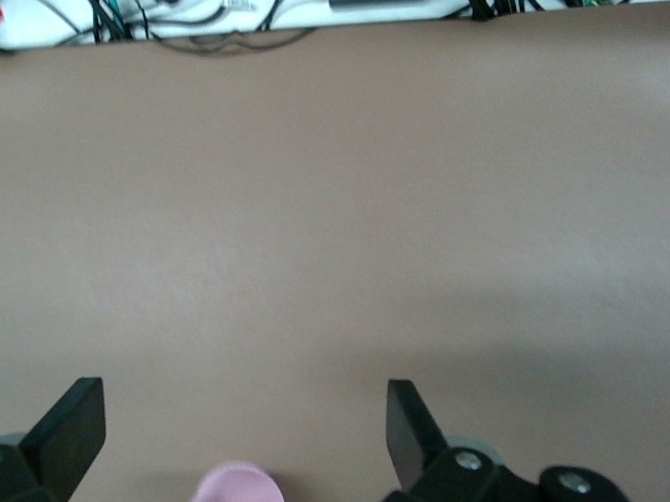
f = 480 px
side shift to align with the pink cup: 2 centimeters to the left
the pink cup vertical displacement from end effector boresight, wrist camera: 16 centimeters down
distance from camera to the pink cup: 38 centimeters
